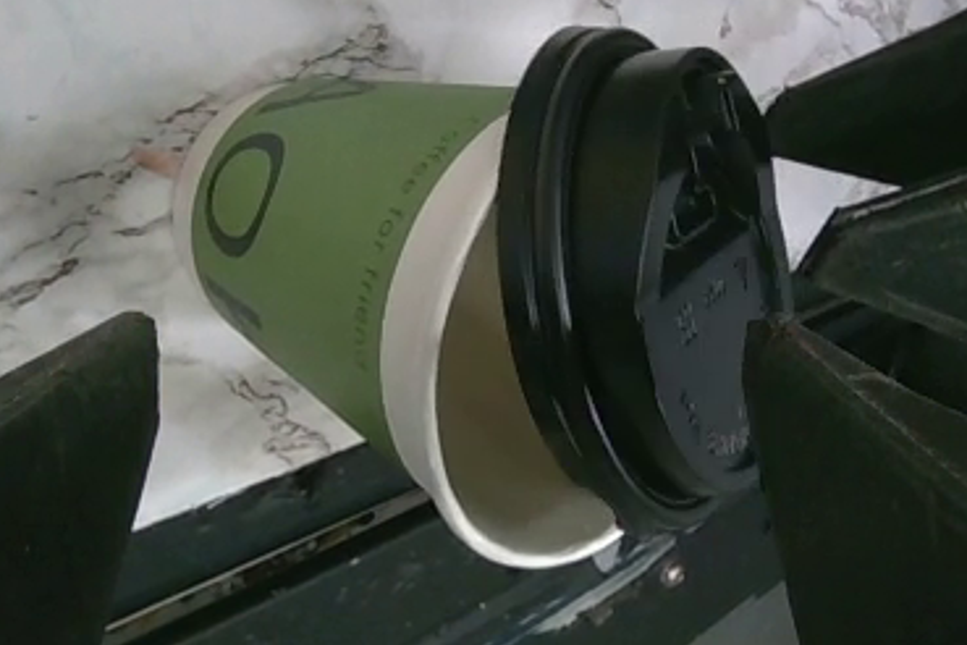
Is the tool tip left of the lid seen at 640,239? Yes
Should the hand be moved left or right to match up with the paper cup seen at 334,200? Left!
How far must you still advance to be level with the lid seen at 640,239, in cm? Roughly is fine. Roughly 1 cm ahead of the tips.
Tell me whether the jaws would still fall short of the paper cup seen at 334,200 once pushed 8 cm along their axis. No
